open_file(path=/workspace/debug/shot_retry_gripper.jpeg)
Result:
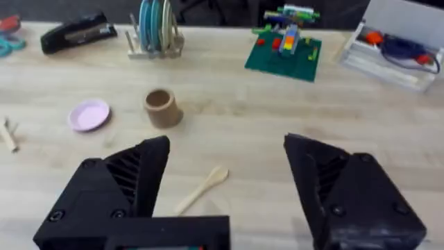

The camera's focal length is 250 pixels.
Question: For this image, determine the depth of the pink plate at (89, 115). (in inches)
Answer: The pink plate at (89, 115) sits about 20 inches away.

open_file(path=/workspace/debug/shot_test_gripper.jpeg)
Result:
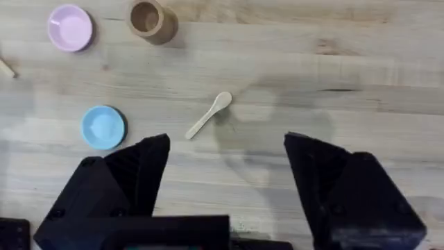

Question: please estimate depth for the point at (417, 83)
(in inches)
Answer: Somewhere near 17 inches.

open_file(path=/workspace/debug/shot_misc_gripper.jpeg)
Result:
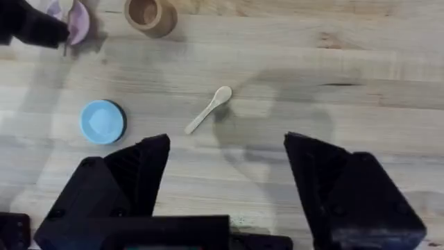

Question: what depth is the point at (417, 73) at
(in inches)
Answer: It's 16 inches away.

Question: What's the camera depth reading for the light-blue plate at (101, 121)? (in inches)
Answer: 18 inches or so.

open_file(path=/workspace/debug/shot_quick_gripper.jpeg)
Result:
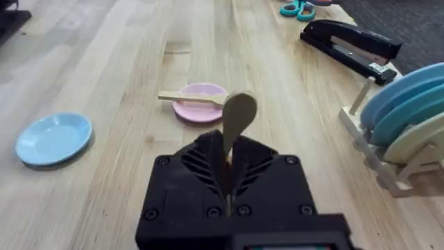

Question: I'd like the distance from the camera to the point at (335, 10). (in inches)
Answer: 24 inches from the camera.

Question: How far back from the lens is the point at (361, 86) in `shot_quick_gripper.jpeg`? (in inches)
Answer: About 16 inches.

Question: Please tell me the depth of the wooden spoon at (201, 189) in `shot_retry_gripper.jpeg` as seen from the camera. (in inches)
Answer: 16 inches or so.

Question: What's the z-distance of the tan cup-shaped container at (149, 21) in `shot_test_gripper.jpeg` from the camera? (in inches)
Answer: Looks like 17 inches.

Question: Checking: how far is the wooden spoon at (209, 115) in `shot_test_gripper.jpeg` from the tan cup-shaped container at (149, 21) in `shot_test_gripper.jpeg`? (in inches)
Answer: It's about 7 inches.

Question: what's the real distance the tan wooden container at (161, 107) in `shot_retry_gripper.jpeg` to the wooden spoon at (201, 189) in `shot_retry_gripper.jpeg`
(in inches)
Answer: Best guess: 6 inches.

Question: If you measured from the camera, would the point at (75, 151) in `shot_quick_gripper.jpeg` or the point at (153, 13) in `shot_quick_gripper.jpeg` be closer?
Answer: Should be the point at (75, 151) in `shot_quick_gripper.jpeg`.

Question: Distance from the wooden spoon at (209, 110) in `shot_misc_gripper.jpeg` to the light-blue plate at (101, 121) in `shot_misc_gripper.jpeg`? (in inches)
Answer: Best guess: 8 inches.

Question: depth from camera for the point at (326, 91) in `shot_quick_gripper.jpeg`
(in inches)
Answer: 15 inches or so.

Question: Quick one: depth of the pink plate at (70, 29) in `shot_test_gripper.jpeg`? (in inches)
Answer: Close to 17 inches.

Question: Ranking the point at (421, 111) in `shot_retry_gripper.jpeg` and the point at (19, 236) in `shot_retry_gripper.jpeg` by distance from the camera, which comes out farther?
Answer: The point at (421, 111) in `shot_retry_gripper.jpeg` is deeper.

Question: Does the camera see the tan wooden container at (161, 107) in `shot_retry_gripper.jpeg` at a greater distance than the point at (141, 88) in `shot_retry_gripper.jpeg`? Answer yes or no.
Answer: No

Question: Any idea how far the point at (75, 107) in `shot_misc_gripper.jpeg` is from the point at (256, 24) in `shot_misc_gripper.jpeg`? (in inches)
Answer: Roughly 14 inches in a straight line.

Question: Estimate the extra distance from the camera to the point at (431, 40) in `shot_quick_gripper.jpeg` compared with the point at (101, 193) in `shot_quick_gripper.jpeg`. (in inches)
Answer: 80 inches behind.

